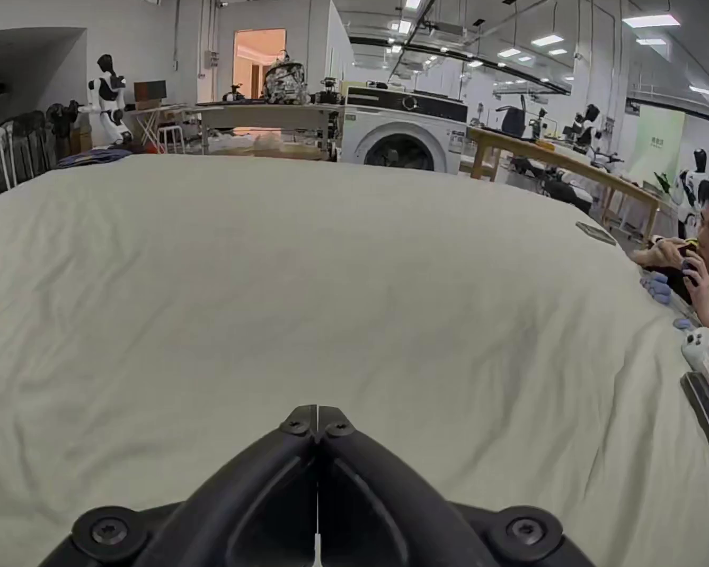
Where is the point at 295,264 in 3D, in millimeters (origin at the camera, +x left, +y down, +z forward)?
(71, -22, 357)

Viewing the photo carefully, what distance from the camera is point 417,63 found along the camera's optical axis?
6.524m

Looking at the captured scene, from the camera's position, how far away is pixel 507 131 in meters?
1.700

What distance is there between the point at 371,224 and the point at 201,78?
6.314 metres

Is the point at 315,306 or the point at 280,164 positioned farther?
the point at 280,164

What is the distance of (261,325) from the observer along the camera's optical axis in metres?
0.264

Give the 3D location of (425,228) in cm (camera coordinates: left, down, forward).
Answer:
(-12.3, -9.2, 50.3)

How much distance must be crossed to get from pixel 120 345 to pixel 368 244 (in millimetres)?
333

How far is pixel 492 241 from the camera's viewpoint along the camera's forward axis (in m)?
0.500

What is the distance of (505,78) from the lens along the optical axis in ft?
20.499

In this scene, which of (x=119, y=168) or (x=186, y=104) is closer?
(x=119, y=168)

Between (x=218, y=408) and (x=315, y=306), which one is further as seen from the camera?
(x=315, y=306)

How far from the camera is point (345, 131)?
130.9cm

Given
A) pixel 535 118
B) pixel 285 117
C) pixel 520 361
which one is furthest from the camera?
pixel 535 118

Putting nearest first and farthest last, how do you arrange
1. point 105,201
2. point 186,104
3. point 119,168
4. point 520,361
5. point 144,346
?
point 144,346 → point 520,361 → point 105,201 → point 119,168 → point 186,104

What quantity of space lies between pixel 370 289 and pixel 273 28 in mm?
6804

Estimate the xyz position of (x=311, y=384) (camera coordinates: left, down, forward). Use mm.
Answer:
(31, 77, 220)

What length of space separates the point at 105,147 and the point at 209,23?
3.865 metres

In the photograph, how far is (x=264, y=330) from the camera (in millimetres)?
260

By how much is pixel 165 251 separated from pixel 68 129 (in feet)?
15.886

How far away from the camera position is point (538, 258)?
0.470m

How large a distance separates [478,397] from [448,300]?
132mm

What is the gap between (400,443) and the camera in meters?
0.188
